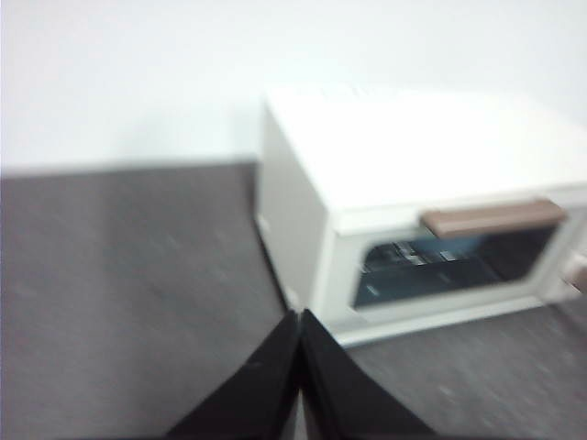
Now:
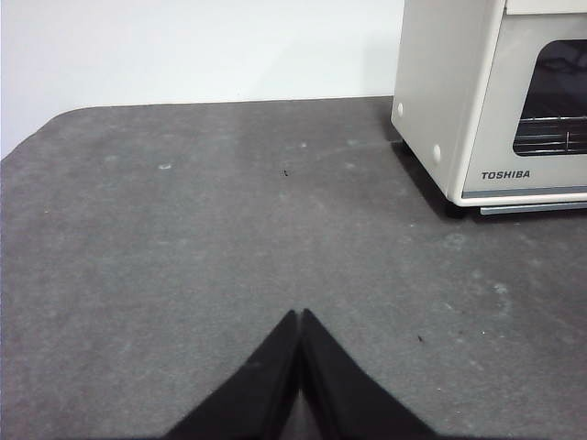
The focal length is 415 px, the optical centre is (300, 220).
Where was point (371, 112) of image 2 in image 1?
[239, 187]
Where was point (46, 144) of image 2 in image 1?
out of view
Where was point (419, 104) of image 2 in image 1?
[277, 238]
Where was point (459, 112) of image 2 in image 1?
[306, 284]
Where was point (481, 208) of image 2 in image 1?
hidden
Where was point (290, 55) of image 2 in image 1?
[155, 127]
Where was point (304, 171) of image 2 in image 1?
[173, 288]
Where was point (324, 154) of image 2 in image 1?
[194, 258]
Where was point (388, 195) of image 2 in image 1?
[253, 317]
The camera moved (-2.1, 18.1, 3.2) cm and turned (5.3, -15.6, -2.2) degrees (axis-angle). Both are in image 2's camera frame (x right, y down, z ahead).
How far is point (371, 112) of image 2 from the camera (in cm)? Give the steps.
In image 1: (239, 187)
Lens distortion: small
Without the rotation = (239, 187) rotated by (-5.3, 15.6, 2.2) degrees = (353, 226)
Shift in y = 226 - 112 = 114 px
Pixels from centre = 226 - 220 = 6 px
Depth = (focal length * move down - pixels from centre * move ahead) / shift = (415 * 18.1 - 6 * 3.2) / 114 = (7511.5 - 19.2) / 114 = 7492.3 / 114 = 65.7 cm
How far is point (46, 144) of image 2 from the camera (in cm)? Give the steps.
In image 1: out of view, so can't triangulate
Depth by eye ~ 56.4 cm
